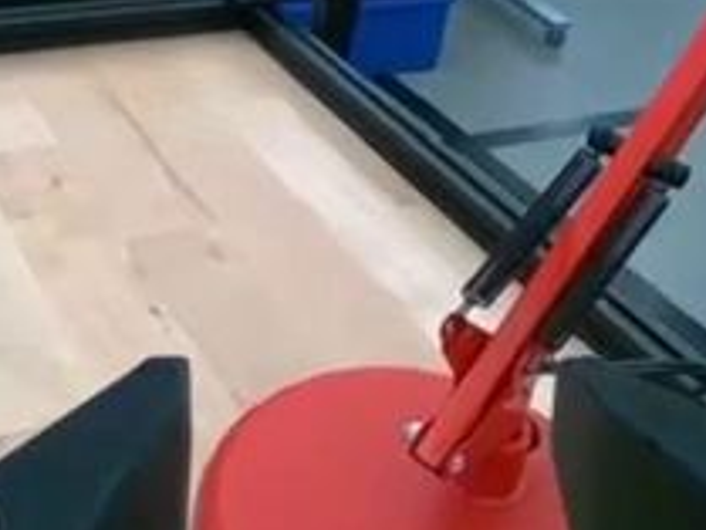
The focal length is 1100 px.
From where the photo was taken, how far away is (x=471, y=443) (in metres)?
0.334

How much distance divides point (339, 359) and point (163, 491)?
364 millimetres

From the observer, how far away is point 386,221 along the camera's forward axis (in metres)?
0.542

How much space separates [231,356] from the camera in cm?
44.3

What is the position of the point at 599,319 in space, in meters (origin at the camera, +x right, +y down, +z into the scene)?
(0.103, 0.022, 0.477)

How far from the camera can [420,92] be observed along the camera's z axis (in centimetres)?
255.7

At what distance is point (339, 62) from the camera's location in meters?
0.647

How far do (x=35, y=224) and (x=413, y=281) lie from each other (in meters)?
0.176

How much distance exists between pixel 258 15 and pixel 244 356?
1.035 ft

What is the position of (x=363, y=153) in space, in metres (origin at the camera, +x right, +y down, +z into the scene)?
(0.004, -0.061, 0.596)

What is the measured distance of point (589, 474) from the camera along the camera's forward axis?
0.326 feet

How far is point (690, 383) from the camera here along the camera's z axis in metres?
0.446

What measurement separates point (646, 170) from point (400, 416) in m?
0.121

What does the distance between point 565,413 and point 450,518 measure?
0.256m

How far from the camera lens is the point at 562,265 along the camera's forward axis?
0.328m

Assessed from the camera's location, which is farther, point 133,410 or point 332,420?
point 332,420

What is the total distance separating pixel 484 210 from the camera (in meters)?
0.537

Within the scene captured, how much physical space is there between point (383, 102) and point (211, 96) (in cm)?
10.0

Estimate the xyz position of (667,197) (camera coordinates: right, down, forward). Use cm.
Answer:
(9.3, -2.1, 33.5)
